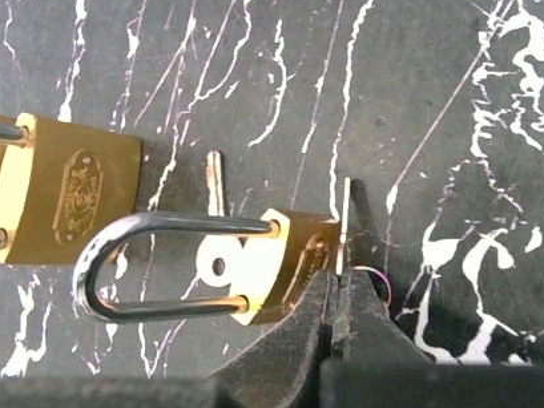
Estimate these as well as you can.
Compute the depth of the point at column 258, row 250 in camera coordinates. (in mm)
145 mm
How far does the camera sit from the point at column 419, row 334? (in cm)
14.2 cm
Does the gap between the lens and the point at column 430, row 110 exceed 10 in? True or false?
false
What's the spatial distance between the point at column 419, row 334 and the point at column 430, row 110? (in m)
0.058 m
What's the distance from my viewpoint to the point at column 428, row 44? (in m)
0.148 m
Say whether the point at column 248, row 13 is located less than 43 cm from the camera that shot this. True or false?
true
